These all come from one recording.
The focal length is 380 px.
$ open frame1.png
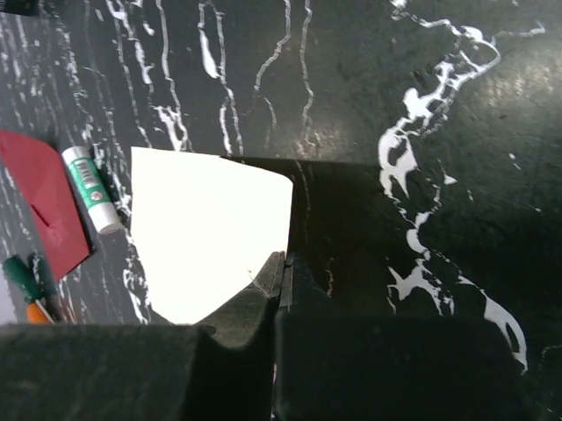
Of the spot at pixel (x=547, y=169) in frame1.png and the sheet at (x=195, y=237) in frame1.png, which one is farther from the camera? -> the sheet at (x=195, y=237) in frame1.png
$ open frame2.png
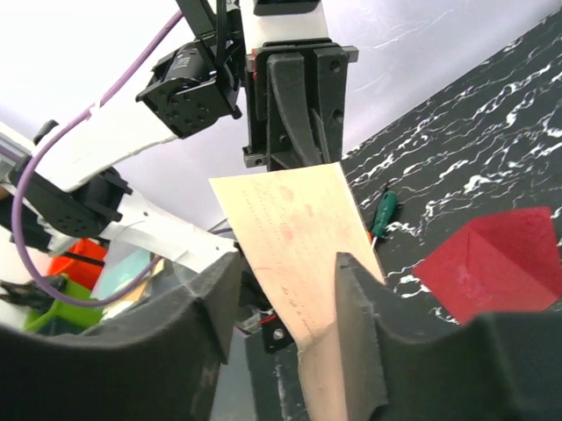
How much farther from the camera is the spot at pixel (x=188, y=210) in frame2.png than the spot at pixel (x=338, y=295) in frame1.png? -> 758 mm
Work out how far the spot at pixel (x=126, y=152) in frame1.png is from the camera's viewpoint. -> around 304 mm
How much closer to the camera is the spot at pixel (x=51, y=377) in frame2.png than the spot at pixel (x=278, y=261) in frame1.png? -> 86 mm
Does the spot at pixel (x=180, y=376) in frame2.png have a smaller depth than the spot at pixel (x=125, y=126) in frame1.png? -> yes
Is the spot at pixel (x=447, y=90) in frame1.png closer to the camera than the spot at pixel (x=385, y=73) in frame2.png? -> yes
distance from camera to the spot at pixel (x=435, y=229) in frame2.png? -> around 595 mm
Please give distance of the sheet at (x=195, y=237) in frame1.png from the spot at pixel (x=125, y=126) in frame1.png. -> around 114 mm
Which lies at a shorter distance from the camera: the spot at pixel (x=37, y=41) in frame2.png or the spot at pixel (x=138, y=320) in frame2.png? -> the spot at pixel (x=138, y=320) in frame2.png
